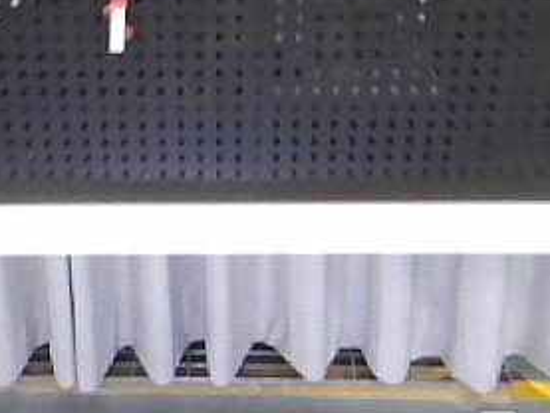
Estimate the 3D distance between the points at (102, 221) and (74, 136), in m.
0.079
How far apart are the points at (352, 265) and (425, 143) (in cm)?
101.0
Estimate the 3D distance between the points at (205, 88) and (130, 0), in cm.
9.7
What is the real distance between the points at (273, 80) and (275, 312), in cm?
109.7
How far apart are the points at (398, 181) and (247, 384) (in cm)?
112.3
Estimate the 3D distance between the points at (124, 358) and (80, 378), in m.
0.094
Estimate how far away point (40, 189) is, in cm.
84.8
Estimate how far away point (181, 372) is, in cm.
183.7
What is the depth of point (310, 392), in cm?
183.3
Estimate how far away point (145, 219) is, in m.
0.839
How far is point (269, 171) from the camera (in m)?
0.842
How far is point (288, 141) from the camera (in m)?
0.823
